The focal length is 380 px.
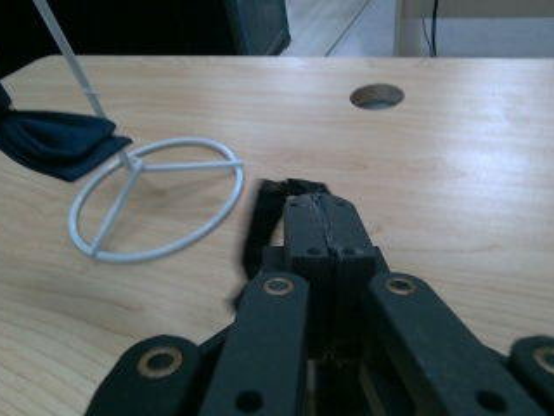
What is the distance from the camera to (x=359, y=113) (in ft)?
1.090

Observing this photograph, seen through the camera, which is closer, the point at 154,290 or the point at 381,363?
the point at 381,363

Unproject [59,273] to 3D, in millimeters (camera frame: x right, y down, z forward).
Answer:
(-144, 43, 252)

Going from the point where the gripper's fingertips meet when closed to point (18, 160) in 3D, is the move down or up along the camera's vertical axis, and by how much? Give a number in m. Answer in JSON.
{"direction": "up", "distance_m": 0.029}

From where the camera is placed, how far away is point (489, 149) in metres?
0.268

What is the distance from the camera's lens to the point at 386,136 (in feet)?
0.990

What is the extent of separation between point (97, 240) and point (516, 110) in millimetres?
332

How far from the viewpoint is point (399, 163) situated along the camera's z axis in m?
0.275

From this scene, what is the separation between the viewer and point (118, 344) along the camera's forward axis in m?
0.207

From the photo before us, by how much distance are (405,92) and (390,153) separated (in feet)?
0.311

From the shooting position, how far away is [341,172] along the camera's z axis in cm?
27.8

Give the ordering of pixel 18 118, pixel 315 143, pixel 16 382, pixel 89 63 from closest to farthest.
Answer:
1. pixel 18 118
2. pixel 16 382
3. pixel 315 143
4. pixel 89 63

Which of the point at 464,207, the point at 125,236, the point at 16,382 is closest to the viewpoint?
the point at 16,382

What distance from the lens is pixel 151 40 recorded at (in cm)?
140.3

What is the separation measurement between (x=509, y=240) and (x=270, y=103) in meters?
0.244

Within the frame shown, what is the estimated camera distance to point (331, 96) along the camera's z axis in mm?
363

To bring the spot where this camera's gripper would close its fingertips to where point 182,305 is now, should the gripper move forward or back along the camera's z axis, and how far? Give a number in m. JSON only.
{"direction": "forward", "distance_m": 0.105}

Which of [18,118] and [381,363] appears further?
[18,118]

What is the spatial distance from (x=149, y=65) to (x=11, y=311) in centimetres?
37.0

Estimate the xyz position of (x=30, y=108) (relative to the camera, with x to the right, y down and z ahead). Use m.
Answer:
(-0.302, -0.122, 0.464)

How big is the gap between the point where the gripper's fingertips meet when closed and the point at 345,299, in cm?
3.3

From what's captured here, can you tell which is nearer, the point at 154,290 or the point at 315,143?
the point at 154,290

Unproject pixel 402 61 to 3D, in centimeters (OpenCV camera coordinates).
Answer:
(13.2, -15.3, 38.9)

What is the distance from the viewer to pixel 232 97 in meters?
0.392

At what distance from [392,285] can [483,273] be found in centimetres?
15.5

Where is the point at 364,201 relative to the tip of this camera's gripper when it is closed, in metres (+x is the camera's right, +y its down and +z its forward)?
(0.047, -0.013, 0.140)

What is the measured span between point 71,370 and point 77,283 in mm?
60
